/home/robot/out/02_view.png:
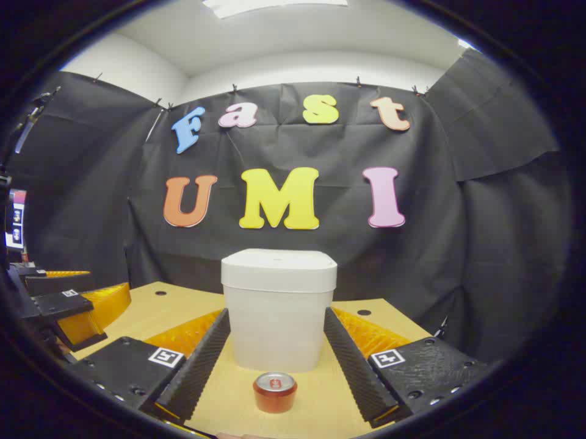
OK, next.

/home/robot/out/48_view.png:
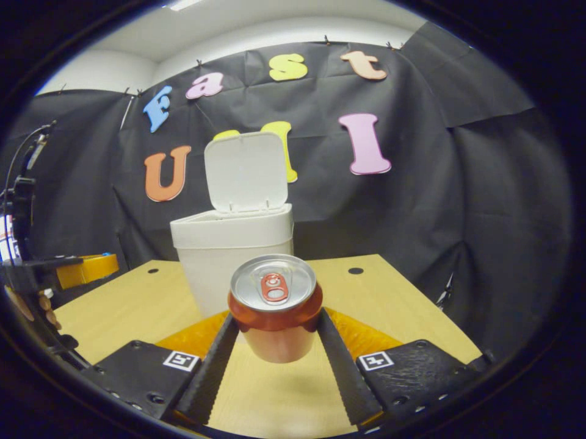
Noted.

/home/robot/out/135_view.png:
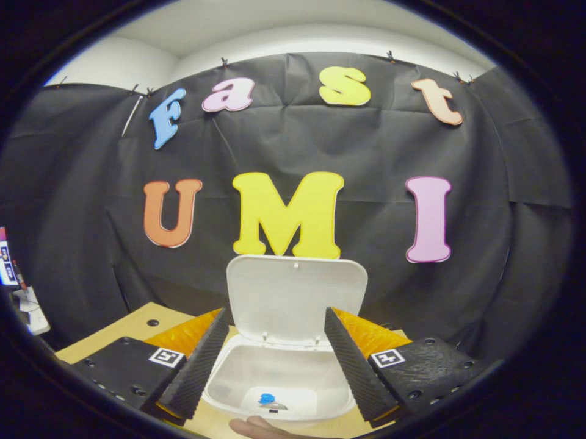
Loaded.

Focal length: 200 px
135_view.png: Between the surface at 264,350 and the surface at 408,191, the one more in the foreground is the surface at 264,350.
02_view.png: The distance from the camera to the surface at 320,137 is 0.88 m.
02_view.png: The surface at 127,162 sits 0.81 m from the camera.
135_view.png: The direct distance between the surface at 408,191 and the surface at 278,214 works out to 0.42 m.
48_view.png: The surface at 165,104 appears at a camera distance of 0.77 m.
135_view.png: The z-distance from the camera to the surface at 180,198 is 0.67 m.
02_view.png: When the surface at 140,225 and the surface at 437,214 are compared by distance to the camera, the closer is the surface at 437,214.
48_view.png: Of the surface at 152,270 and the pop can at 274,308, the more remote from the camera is the surface at 152,270.
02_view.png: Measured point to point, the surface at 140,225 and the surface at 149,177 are 0.33 m apart.
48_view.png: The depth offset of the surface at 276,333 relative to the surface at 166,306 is -0.33 m.
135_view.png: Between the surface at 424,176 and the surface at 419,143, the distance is 0.14 m.
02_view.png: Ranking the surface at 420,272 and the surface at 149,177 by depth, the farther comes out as the surface at 149,177.
